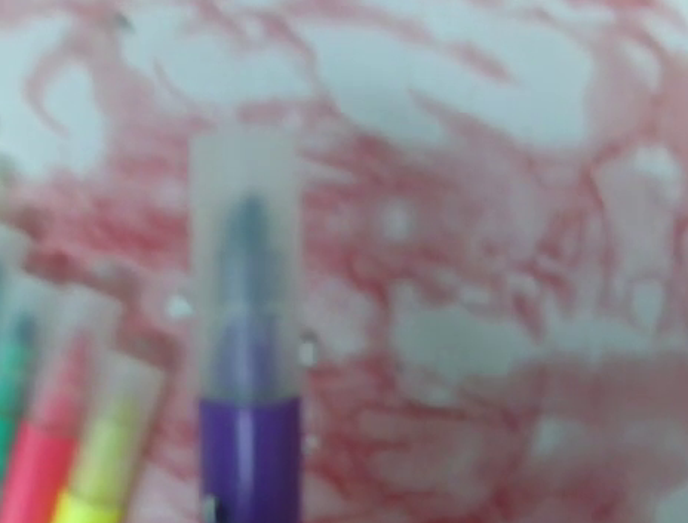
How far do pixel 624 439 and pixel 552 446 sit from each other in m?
0.023

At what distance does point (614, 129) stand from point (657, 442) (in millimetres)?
89

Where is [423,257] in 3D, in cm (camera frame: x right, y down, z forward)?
(2.0, -0.1, 15.5)

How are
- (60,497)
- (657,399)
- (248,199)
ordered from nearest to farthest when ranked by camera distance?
(248,199), (60,497), (657,399)

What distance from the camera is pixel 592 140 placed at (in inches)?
6.48

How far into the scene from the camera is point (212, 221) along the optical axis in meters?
0.079

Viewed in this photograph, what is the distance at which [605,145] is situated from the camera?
0.540 feet

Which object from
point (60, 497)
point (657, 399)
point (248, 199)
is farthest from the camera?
point (657, 399)

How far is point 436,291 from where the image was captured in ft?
0.502

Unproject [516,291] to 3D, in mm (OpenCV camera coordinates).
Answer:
(44, 7, 154)

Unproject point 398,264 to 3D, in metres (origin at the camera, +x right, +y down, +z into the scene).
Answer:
(0.013, 0.001, 0.154)

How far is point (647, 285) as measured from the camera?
157 mm

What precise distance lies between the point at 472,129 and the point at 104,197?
0.100 m

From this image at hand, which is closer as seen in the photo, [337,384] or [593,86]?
[337,384]

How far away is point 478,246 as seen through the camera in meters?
0.156

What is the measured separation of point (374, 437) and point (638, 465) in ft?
0.247

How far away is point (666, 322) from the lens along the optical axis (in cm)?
15.5

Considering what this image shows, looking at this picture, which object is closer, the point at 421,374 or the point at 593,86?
the point at 421,374

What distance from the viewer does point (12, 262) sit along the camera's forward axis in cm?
14.3

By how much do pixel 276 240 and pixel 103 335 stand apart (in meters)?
0.082

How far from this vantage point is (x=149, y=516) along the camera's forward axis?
13.7 cm

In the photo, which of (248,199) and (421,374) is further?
(421,374)

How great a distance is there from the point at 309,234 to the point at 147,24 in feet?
0.261
